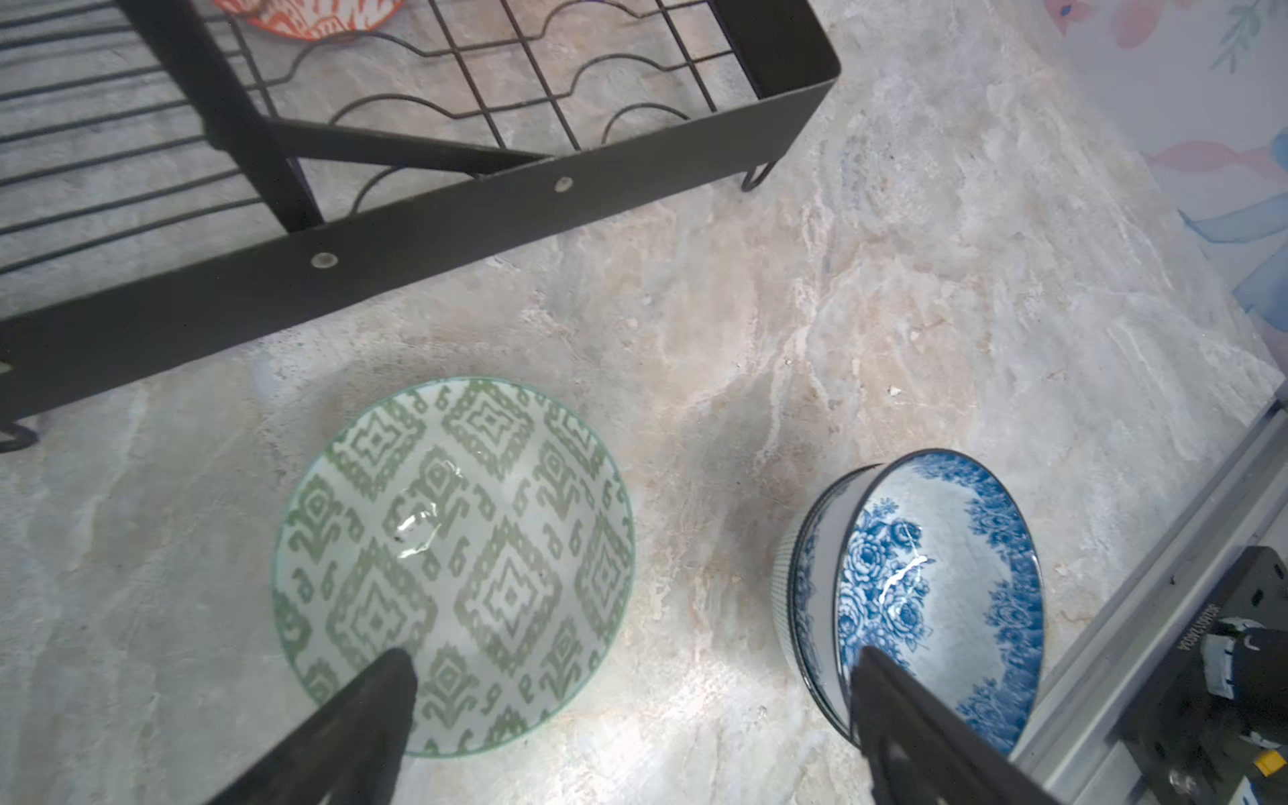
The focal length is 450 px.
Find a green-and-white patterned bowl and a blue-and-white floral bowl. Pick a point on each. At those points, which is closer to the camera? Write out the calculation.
Green-and-white patterned bowl: at (458, 538), depth: about 19.7 cm
Blue-and-white floral bowl: at (905, 565), depth: about 21.8 cm
Depths: 19.7 < 21.8
Closer: green-and-white patterned bowl
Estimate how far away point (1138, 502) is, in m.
0.308
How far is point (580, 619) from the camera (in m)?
0.176
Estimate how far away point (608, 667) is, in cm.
20.9
